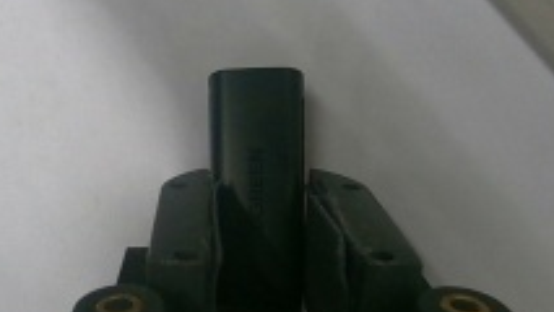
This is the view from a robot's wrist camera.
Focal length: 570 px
**Find out if the small black block located at column 258, row 198 is farther than 19 cm from the camera
Write 1 for yes and 0 for no.**
0

**From the camera's point of view, is the point at column 329, row 16 more than 30 cm away? Write 1 for yes and 0 for no.**
0

**How far is the small black block located at column 258, row 198 located from the point at column 490, row 261 in cm?**
~5.6 cm

**Range to the point at column 451, row 146 in cm?**
That's 12.4 cm.

**For this image, determine the depth of the point at column 409, row 29. In cm, please.**
Around 13.0 cm.

**Next, the distance between the point at column 409, row 29 and the point at column 157, row 24. In cm, please.**
That's roughly 5.5 cm.

**Find the depth of the point at column 349, row 152. In cm, please.**
The camera is 12.2 cm from the point at column 349, row 152.

**Estimate the distance between the camera and the point at column 243, row 48. In cm, please.**
Somewhere near 12.5 cm.

